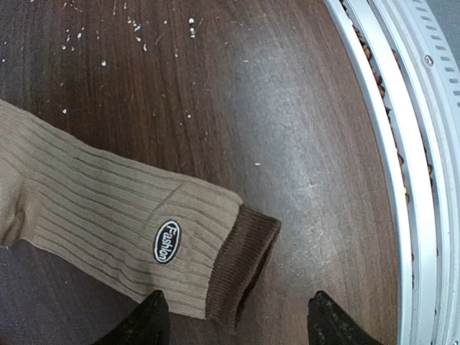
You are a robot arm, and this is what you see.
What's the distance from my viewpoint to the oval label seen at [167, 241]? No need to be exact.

0.13 m from the camera.

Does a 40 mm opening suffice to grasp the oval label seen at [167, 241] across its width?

yes

